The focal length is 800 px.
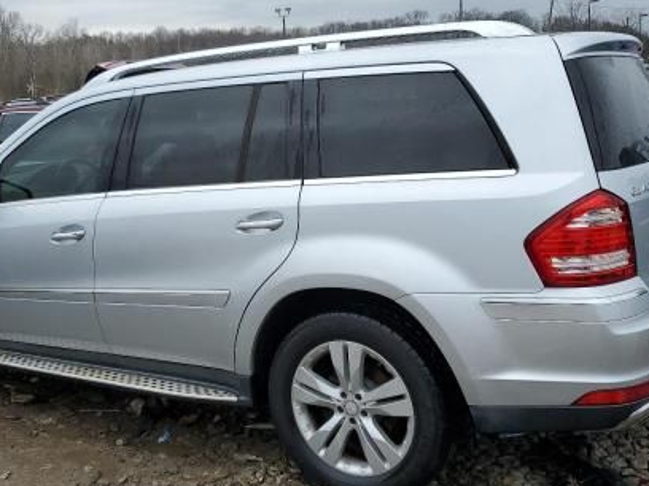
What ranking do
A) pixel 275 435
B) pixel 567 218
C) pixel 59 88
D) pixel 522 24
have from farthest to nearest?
pixel 59 88, pixel 275 435, pixel 522 24, pixel 567 218

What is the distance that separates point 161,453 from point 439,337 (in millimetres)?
1736

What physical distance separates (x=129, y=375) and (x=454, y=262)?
178 centimetres

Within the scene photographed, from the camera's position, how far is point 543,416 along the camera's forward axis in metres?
2.86

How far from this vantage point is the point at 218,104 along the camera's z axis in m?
3.55

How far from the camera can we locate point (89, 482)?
3.66m

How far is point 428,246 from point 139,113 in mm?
1682

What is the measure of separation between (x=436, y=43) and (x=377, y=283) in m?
0.95

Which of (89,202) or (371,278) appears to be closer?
(371,278)

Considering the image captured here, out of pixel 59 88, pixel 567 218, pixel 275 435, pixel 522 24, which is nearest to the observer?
pixel 567 218

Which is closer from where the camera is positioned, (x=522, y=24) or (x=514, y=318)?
(x=514, y=318)

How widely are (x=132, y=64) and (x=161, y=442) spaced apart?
1935 mm

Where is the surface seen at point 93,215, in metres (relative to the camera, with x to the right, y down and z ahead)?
(-1.12, -0.13, 3.80)

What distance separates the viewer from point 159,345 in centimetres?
366

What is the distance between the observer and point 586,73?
2922 mm

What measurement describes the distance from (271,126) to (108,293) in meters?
1.15

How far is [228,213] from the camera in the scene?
332 cm

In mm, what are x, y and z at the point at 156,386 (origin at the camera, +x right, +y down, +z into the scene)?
(-783, 672, 3668)

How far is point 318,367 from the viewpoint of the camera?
3.28m

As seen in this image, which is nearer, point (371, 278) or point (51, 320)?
point (371, 278)

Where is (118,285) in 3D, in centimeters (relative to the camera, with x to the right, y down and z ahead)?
(-97, 20, 372)

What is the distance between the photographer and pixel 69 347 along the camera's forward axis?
4.05m

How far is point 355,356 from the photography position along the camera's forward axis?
312 centimetres
